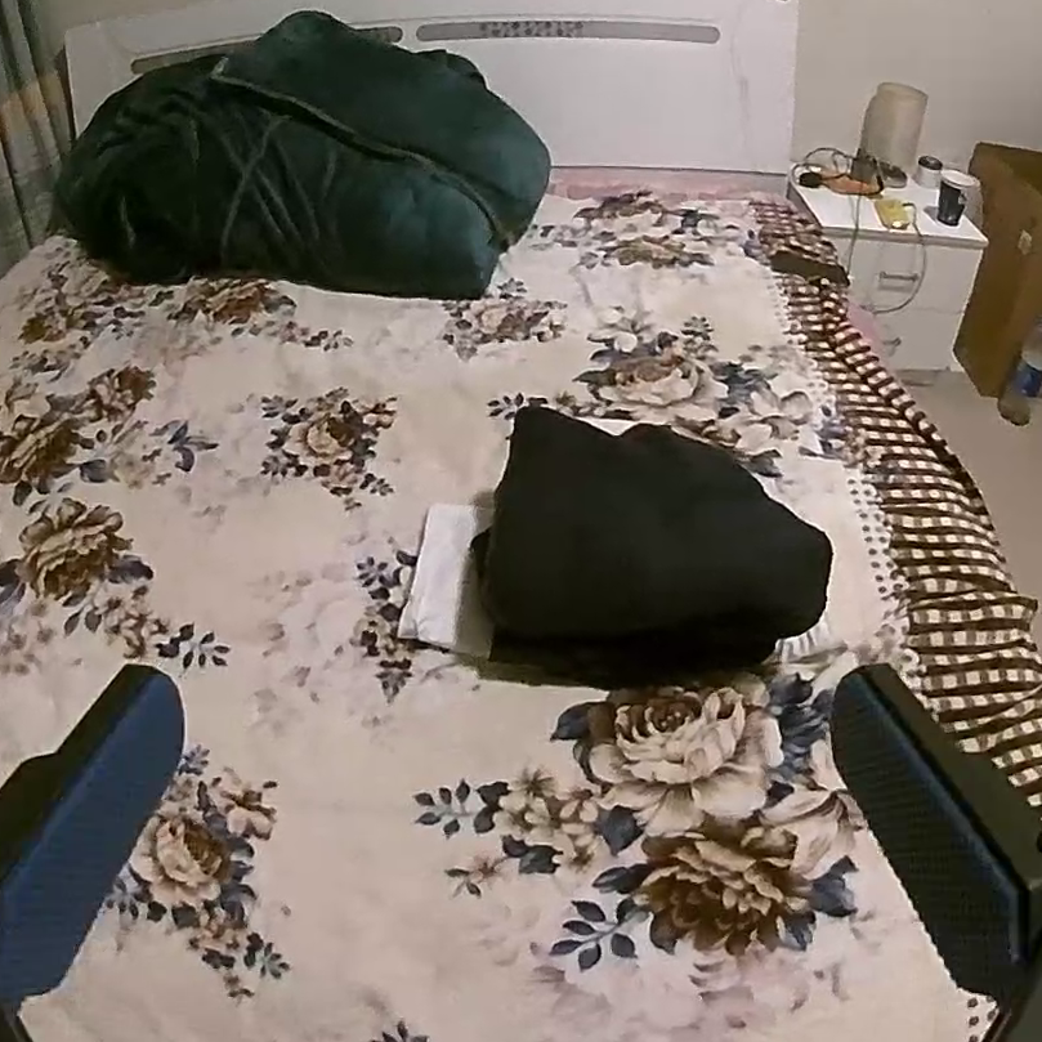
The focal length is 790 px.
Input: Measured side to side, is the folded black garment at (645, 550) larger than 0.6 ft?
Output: Yes
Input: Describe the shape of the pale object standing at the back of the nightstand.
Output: Upright cylinder
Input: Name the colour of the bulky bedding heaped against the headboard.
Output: Dark green
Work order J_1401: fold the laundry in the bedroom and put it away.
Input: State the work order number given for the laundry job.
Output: The work order number is J_1401.
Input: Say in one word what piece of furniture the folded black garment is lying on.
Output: Bed
